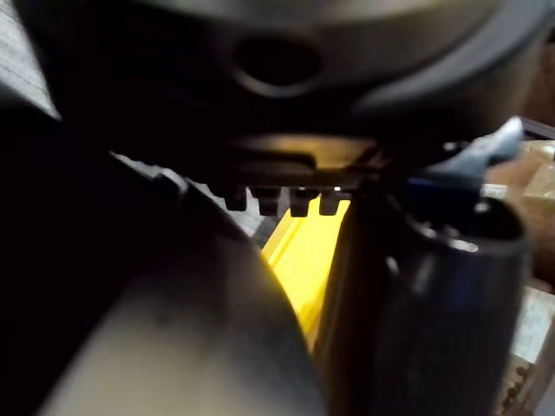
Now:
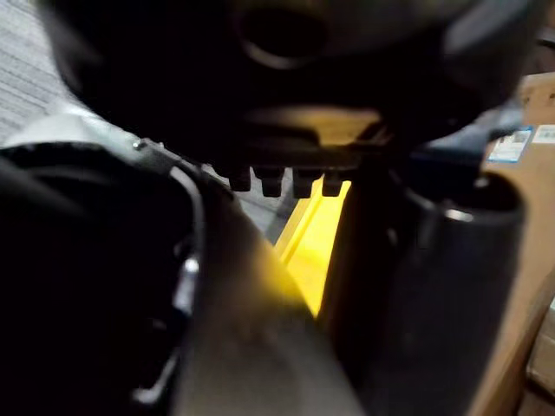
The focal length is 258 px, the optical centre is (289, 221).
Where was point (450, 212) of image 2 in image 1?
moved
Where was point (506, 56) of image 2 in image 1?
on the gripper
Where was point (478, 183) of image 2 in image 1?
on the gripper
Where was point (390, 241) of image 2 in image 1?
on the gripper
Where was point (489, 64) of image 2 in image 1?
on the gripper
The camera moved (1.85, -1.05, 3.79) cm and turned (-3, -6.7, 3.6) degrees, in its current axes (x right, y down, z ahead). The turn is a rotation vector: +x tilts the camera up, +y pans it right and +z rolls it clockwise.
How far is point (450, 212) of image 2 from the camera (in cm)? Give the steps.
Match in image 1: it moved, so can't triangulate
Depth ≈ 4.5 cm
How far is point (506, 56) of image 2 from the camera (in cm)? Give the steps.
Match in image 1: it moves with the camera, so can't triangulate
Depth ≈ 3.9 cm
